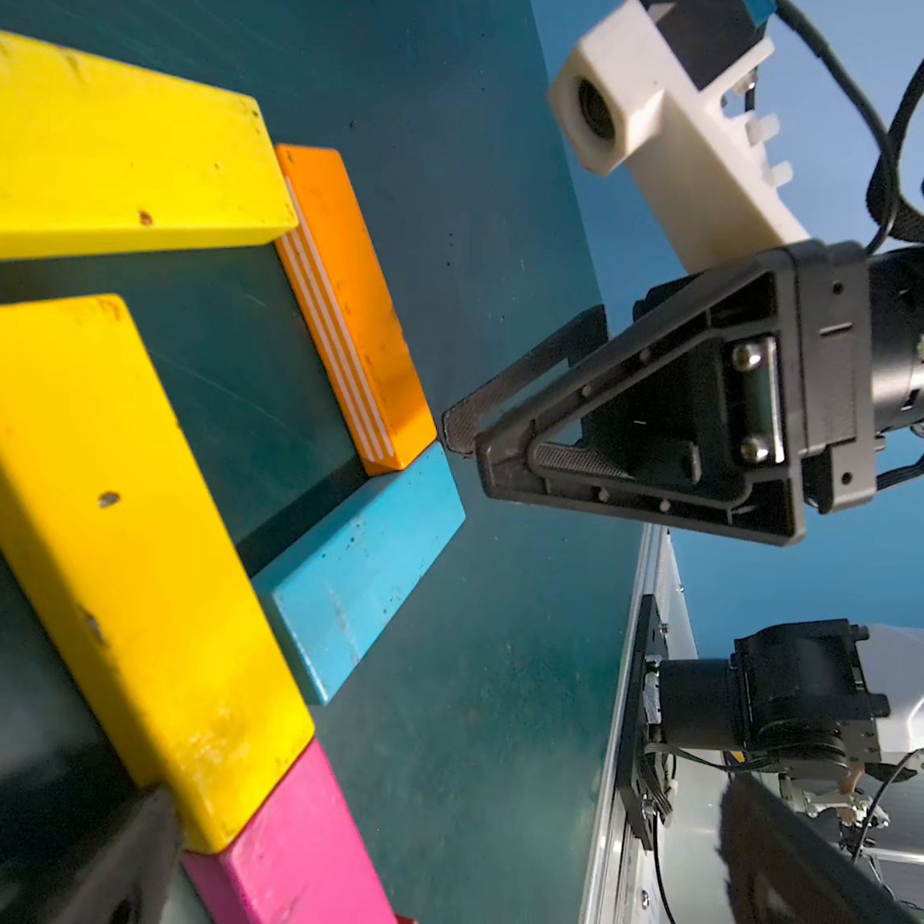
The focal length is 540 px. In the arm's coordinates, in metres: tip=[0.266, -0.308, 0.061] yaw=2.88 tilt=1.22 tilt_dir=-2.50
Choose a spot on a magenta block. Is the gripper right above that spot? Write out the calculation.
Magenta block: pixel (293, 871)
Spot straight below the gripper: (302, 764)
Offset right in the image ≈ 0.001 m
Offset up in the image ≈ -0.017 m
Image right, in the arm's axes = (cos(yaw), sin(yaw)) = (cos(2.88), sin(2.88)) = (-0.966, 0.259)
Image up, in the arm's axes = (-sin(yaw), cos(yaw)) = (-0.259, -0.966)
Move = offset right × image right + offset up × image up = 0.001 × (-0.966, 0.259) + (-0.017) × (-0.259, -0.966) = (0.003, 0.017) m
Goal = tip + move = (0.266, -0.308) + (0.003, 0.017) = (0.269, -0.291) m
Length of the move = √(0.003² + 0.017²) = 0.017 m
Lined up (within 0.02 m)? 0.017 < 0.02, so yes
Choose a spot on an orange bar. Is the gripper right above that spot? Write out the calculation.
Orange bar: pixel (326, 250)
Spot straight below the gripper: (302, 764)
Offset right in the image ≈ -0.009 m (measured parallel to the ground, though from here the point appears right of the landing spot)
Offset up in the image ≈ 0.115 m
Image right, in the arm's axes = (cos(yaw), sin(yaw)) = (cos(2.88), sin(2.88)) = (-0.966, 0.259)
Image up, in the arm's axes = (-sin(yaw), cos(yaw)) = (-0.259, -0.966)
Move = offset right × image right + offset up × image up = -0.009 × (-0.966, 0.259) + 0.115 × (-0.259, -0.966) = (-0.021, -0.113) m
Goal = tip + move = (0.266, -0.308) + (-0.021, -0.113) = (0.245, -0.421) m
Length of the move = √((-0.021)² + (-0.113)²) = 0.115 m
Lined up (within 0.02 m)? 0.115 ≥ 0.02, so no
